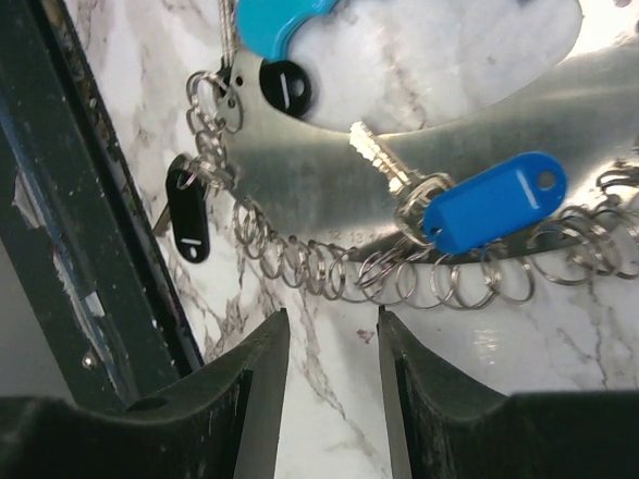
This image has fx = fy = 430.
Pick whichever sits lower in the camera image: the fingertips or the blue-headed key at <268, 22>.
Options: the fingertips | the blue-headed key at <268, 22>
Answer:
the fingertips
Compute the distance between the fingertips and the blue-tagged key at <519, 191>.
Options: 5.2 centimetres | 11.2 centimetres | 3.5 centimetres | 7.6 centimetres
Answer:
7.6 centimetres
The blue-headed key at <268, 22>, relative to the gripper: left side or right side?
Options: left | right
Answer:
left
